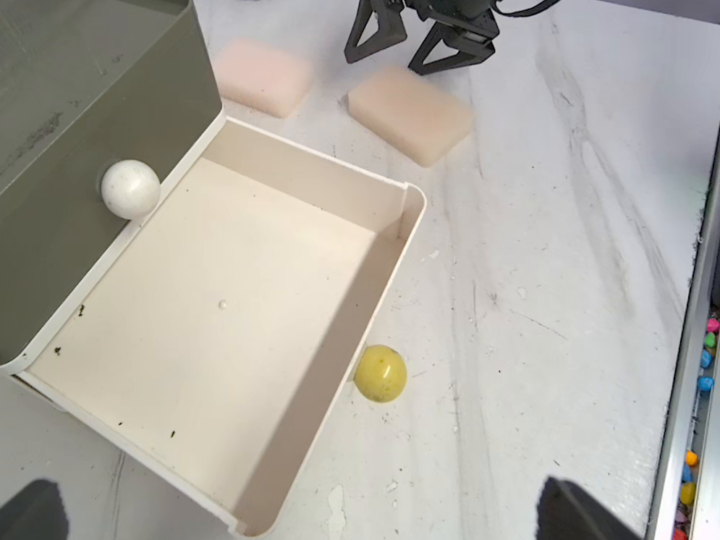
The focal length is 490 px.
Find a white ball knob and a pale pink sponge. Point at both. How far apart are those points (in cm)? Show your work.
White ball knob: at (132, 191), depth: about 24.6 cm
Pale pink sponge: at (416, 116), depth: about 50.7 cm
Gap in the image plane: about 22.2 cm
Depth gap = 50.7 - 24.6 = 26.1 cm
Total distance = sqrt(gap in the image plane^2 + depth gap^2) = sqrt(22.2^2 + 26.1^2) = 34.3 cm
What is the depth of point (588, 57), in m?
0.53
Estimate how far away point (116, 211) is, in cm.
25.1
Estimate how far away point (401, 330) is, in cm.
38.5
